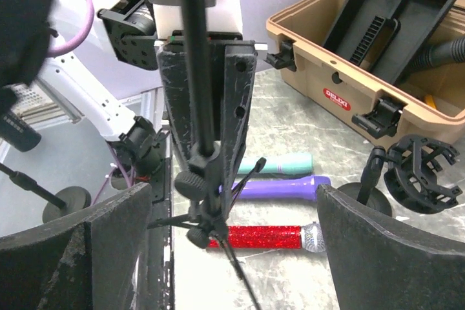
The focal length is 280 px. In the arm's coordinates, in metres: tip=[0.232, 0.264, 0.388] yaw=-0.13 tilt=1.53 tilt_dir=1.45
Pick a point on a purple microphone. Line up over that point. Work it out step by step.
Purple microphone: pixel (298, 187)
Spot straight below the gripper: (283, 309)
Offset right in the picture ≈ 0.046 m
Offset up in the picture ≈ 0.196 m
Picture right, in the arm's axes = (cos(yaw), sin(yaw)) = (cos(-0.13), sin(-0.13)) = (0.992, -0.130)
Picture up, in the arm's axes = (-sin(yaw), cos(yaw)) = (0.130, 0.992)
Move = offset right × picture right + offset up × picture up = 0.046 × (0.992, -0.130) + 0.196 × (0.130, 0.992) = (0.071, 0.188) m
Goal = tip + move = (0.232, 0.264) + (0.071, 0.188) = (0.303, 0.452) m
Distance to move = √(0.071² + 0.188²) = 0.201 m
Lined up to begin with (within 0.02 m)? 0.201 ≥ 0.02, so no
